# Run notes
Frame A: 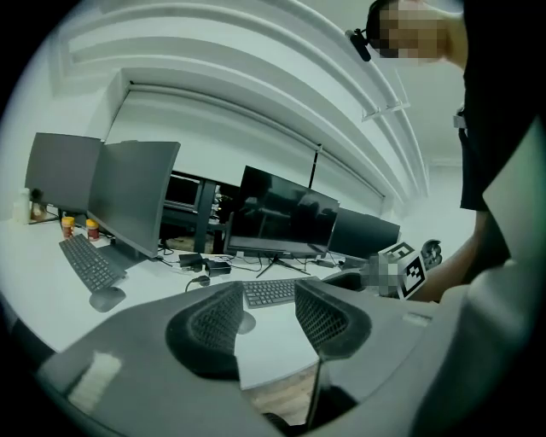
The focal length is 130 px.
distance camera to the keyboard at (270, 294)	434 millimetres
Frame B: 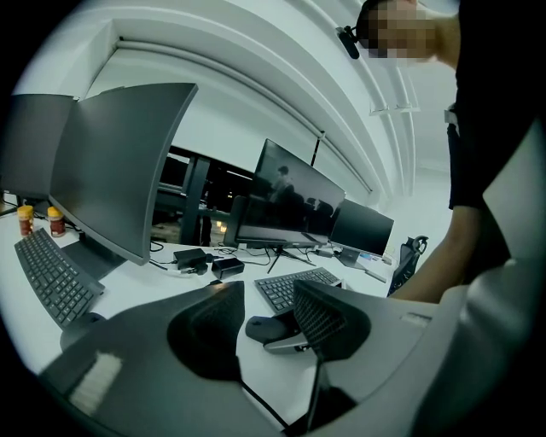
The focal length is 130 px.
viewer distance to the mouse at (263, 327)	225 millimetres
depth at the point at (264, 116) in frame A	869 millimetres
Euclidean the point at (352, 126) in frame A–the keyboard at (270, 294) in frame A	1471 millimetres
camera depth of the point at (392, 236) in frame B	2289 millimetres
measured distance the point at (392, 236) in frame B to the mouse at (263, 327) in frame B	3399 millimetres
